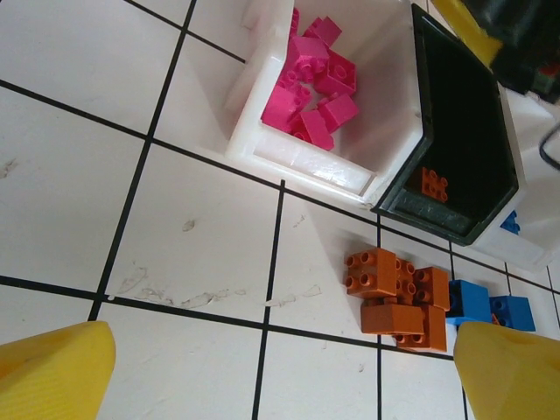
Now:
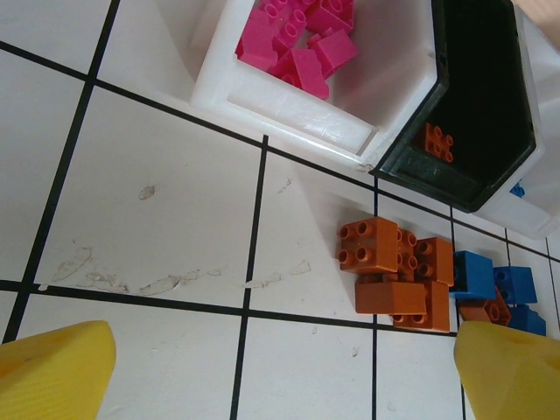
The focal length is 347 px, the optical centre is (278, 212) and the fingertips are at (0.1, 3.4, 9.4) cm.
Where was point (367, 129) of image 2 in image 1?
[367, 174]
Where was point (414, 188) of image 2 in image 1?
[412, 224]
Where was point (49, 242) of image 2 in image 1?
[116, 263]
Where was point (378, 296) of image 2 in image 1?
[380, 317]
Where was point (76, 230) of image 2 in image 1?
[136, 254]
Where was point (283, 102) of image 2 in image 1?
[297, 154]
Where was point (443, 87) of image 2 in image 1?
[428, 140]
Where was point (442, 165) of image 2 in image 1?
[435, 204]
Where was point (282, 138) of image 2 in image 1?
[296, 182]
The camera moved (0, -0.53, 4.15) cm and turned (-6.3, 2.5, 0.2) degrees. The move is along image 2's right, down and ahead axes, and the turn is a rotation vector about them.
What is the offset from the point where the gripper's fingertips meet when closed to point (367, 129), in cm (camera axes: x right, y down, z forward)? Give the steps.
Match in image 1: (367, 174)
Lens distortion: small
Corrected for the turn = (367, 174) rotated by (6.3, -2.5, -0.2) degrees = (352, 135)
Parallax in x = 352 - 367 = -15 px
Pixels from centre = 352 - 278 = 74 px
Depth = (focal length * move right - pixels from centre * move ahead) / parallax = (347 * 0 - 74 * 4.15) / (-15) = (0 - 307.1) / (-15) = -307.1 / (-15) = 20.5 cm
Right of the camera = (x - centre x) * depth / focal length = (367 - 278) * 20.5 / 347 = 5.3 cm
Down from the camera = (y - centre y) * depth / focal length = (129 - 212) * 20.5 / 347 = -4.9 cm
Offset = (right, down, depth) - fingertips = (5.3, -4.9, 20.5) - (0.1, 3.4, 9.4) = (5.2, -8.3, 11.1) cm
Would closing now pinch that exact spot? no
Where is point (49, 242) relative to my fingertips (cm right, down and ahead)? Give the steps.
Match in image 1: (116, 263)
Lens distortion: small
Corrected for the turn = (116, 263) rotated by (6.3, -2.5, -0.2) degrees = (99, 226)
Parallax in x = 99 - 49 = 50 px
Pixels from centre = 99 - 278 = -179 px
Depth = (focal length * move right - pixels from centre * move ahead) / parallax = (347 * 0 - (-179) * 4.15) / 50 = (0 - (-742.85)) / 50 = 742.85 / 50 = 14.9 cm
Right of the camera = (x - centre x) * depth / focal length = (49 - 278) * 14.9 / 347 = -9.8 cm
Down from the camera = (y - centre y) * depth / focal length = (242 - 212) * 14.9 / 347 = 1.3 cm
Offset = (right, down, depth) - fingertips = (-9.8, 1.3, 14.9) - (0.1, 3.4, 9.4) = (-9.9, -2.1, 5.5) cm
Would closing now pinch that exact spot? no
